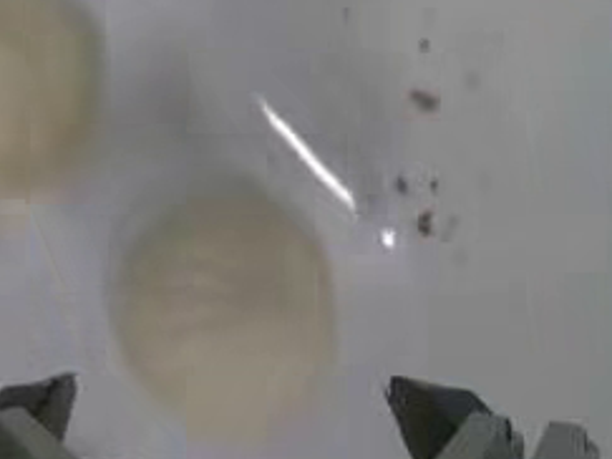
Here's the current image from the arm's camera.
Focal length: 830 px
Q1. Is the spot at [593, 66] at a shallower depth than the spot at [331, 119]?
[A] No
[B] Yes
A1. [A] No

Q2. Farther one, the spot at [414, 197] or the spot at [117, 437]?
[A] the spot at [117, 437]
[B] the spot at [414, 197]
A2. [B] the spot at [414, 197]

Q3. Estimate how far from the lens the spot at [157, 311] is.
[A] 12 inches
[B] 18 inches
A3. [A] 12 inches

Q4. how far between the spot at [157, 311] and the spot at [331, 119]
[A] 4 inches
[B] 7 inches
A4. [A] 4 inches

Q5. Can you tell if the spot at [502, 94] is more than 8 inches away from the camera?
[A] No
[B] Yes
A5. [B] Yes

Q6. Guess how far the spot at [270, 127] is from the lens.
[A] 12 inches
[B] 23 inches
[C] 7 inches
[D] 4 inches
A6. [A] 12 inches

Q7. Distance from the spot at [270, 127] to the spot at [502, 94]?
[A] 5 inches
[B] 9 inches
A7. [A] 5 inches

